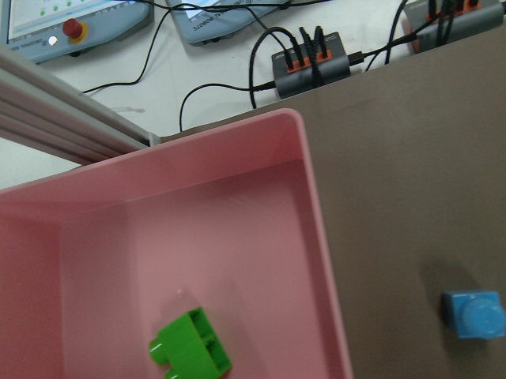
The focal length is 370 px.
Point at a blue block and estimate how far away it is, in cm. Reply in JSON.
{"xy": [475, 312], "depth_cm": 25.4}
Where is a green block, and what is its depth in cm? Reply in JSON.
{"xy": [188, 345], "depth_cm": 33.0}
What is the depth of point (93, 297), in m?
0.403
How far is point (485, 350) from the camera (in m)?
0.294
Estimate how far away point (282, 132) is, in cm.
30.2
